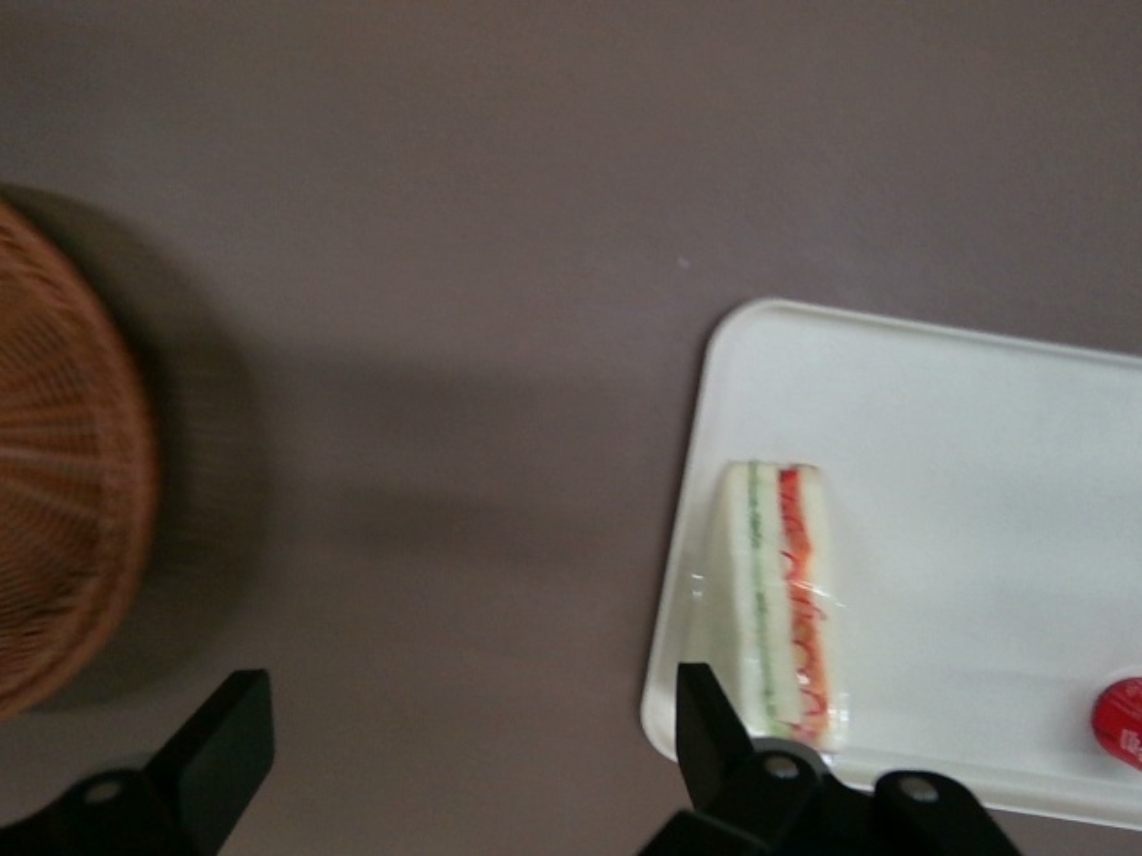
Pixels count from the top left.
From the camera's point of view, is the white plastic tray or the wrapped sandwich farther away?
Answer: I'd go with the white plastic tray.
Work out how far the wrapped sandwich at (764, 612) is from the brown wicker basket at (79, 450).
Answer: That's roughly 36.3cm.
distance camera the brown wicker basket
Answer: 36.6cm, roughly.
